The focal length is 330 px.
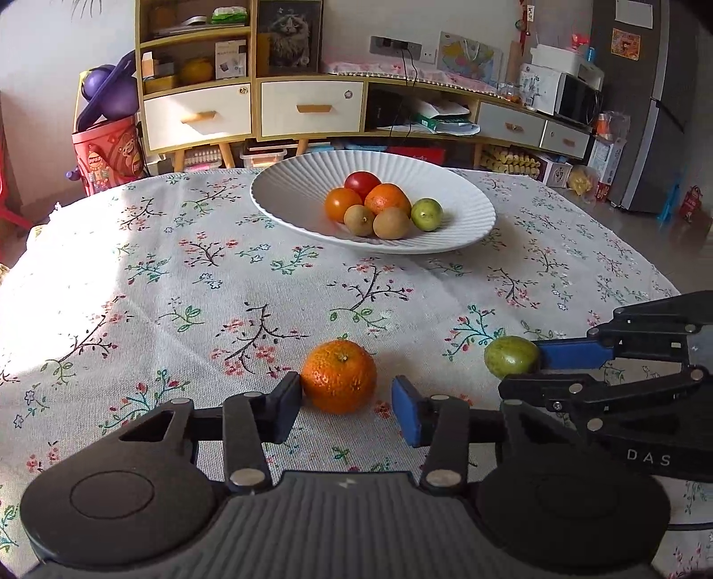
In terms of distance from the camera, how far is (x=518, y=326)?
0.206m

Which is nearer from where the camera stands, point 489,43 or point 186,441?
point 186,441

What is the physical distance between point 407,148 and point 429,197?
1091mm

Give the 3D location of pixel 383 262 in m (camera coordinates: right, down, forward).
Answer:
(0.027, -0.032, 0.250)

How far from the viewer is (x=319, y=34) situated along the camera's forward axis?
3.176ft

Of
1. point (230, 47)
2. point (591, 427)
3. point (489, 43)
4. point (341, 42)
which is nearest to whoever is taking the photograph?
point (591, 427)

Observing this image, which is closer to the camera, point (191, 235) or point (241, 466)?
point (241, 466)

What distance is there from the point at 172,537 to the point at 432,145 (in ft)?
4.960

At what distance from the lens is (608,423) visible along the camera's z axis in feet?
0.296

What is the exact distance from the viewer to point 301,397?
0.144 meters

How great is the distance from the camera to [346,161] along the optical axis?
33.2cm

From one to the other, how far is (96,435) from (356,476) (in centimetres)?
14.8

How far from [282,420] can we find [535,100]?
1.880 m

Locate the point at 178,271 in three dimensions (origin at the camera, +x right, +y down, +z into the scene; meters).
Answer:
(-0.124, -0.025, 0.222)

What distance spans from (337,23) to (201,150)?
29.51 inches

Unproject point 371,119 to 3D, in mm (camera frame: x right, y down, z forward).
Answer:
(91, -689, 1092)

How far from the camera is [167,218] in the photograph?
0.921 feet

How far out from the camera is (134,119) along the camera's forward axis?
829 mm

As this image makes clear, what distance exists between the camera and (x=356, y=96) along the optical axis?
989 mm

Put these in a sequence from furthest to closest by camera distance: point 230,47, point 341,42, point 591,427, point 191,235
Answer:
1. point 341,42
2. point 230,47
3. point 191,235
4. point 591,427

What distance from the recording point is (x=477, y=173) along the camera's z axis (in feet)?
1.567

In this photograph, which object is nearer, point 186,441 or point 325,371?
point 186,441

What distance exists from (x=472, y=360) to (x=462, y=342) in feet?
0.046
